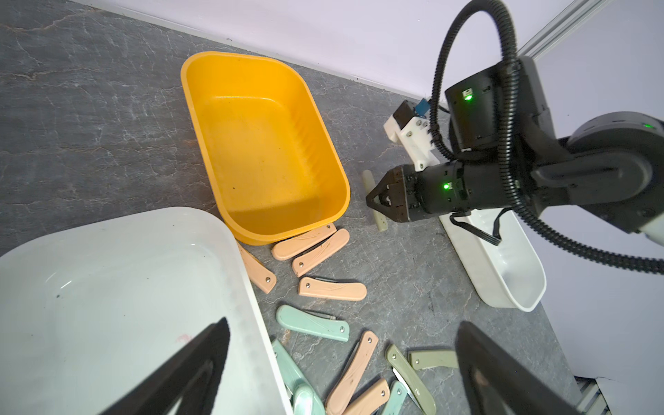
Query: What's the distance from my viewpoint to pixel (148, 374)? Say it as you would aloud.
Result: eight inches
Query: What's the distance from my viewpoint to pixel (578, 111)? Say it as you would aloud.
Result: twenty-two inches
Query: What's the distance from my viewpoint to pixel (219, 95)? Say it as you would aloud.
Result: fourteen inches
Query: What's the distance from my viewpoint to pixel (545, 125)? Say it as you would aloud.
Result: seven inches
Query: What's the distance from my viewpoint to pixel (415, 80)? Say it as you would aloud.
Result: twenty-four inches
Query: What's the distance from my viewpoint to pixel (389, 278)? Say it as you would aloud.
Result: fifteen inches
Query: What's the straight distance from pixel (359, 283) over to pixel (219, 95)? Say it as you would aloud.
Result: thirteen inches
